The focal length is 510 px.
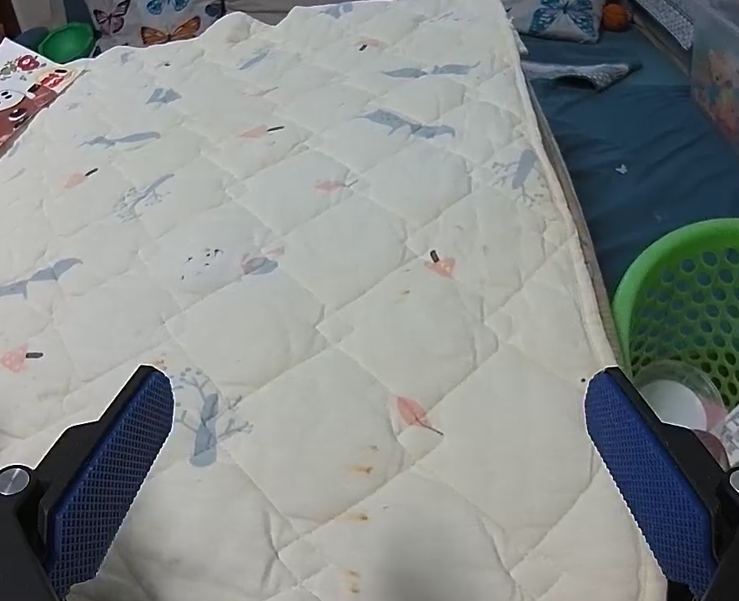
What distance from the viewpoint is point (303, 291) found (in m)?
0.290

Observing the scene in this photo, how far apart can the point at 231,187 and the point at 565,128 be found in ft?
2.521

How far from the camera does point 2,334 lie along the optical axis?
29.0cm

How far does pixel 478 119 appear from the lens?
0.388 meters

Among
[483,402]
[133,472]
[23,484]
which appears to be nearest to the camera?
[23,484]

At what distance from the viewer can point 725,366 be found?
0.406 meters

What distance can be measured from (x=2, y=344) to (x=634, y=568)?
37.7 cm

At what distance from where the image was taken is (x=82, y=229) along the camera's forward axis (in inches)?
14.13

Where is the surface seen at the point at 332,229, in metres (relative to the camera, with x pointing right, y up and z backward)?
(-0.023, 0.045, -0.323)

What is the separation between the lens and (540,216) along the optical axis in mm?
306

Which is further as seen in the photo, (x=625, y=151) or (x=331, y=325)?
(x=625, y=151)

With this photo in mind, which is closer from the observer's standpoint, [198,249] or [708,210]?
[198,249]

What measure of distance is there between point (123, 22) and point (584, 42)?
152.8cm

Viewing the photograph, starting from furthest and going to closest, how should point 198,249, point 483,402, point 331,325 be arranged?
point 198,249 → point 331,325 → point 483,402

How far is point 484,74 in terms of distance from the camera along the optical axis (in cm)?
44.5

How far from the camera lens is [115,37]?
1502mm

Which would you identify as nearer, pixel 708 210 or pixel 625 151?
pixel 708 210

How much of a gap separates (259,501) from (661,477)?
17.3 cm

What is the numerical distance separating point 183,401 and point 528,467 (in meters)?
0.167

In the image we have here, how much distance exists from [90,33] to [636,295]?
2054 millimetres

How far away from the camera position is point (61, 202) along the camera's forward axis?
39.2 centimetres

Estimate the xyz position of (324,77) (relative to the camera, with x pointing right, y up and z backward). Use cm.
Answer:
(-4.7, 22.3, -48.3)

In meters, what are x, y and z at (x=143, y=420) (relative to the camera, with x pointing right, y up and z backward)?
(-0.047, -0.026, -0.098)
